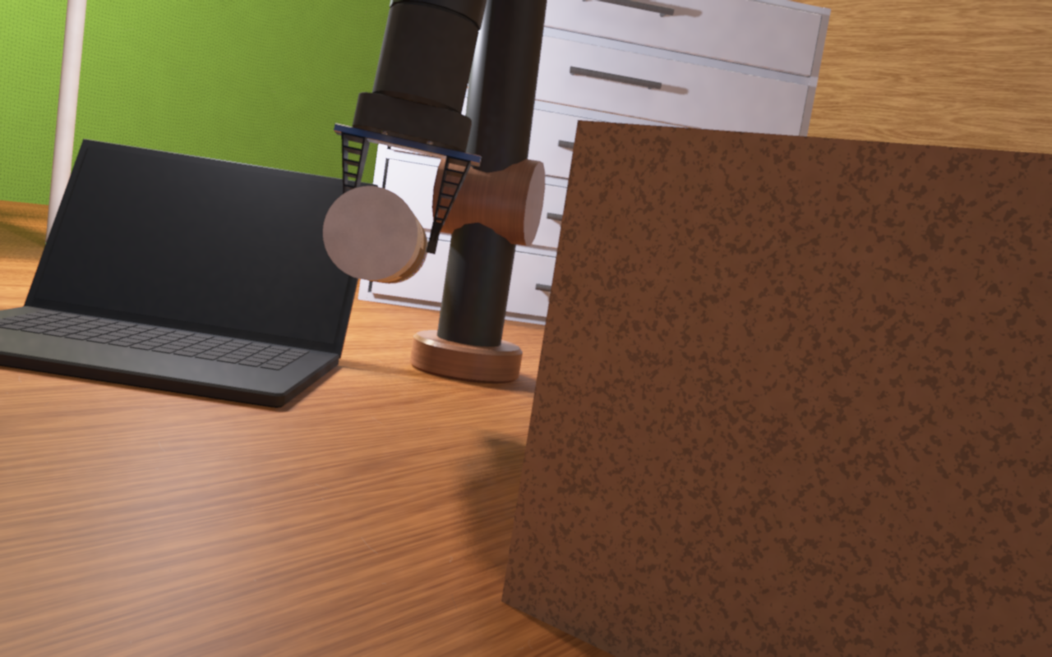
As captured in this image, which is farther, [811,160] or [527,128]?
[527,128]

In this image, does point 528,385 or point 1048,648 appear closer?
point 1048,648

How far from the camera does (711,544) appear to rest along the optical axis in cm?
35.7

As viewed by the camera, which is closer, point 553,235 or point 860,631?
point 860,631

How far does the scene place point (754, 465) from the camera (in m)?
0.346

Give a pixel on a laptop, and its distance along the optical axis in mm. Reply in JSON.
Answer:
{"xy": [186, 278], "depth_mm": 932}

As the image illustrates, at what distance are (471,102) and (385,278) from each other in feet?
1.284

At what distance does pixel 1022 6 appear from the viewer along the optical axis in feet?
8.754

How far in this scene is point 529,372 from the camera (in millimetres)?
1057

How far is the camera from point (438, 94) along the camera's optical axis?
665mm

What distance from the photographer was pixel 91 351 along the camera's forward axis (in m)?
0.751

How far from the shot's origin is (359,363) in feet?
3.114

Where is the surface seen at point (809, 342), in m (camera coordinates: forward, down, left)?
(0.333, 0.005, -0.103)

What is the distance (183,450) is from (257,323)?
14.39 inches

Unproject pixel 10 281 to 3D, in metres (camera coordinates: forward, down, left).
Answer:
(1.132, -0.059, 0.640)

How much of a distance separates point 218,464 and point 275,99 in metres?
2.873

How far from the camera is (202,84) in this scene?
2963 millimetres

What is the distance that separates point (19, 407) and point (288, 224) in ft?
1.312
